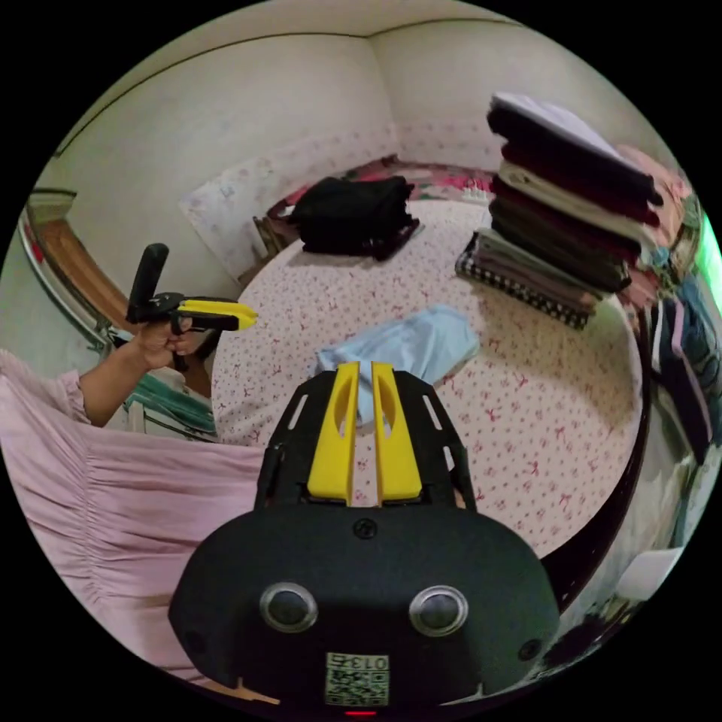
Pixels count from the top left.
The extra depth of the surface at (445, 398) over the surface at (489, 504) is 102 mm.
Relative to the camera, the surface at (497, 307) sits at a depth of 415 mm.
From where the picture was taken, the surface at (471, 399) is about 332 mm away.
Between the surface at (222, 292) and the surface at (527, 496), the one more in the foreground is the surface at (527, 496).
